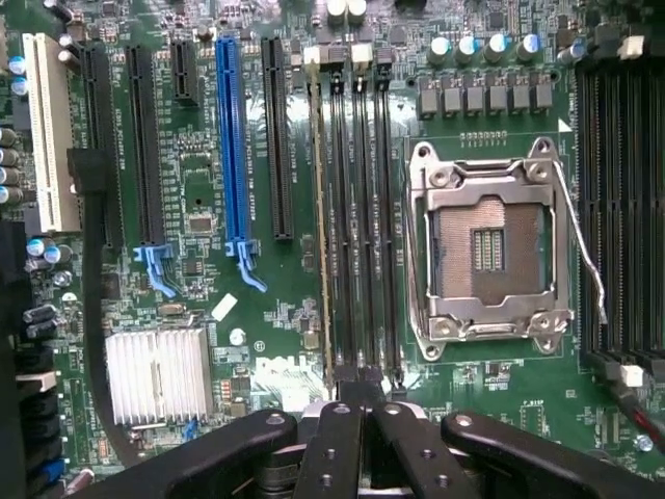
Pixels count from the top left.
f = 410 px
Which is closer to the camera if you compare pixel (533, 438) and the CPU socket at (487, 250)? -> pixel (533, 438)
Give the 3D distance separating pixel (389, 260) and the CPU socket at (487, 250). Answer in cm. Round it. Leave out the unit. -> 5
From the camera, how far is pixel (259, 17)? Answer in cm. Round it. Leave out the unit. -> 19
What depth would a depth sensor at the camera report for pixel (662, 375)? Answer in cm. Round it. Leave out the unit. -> 18
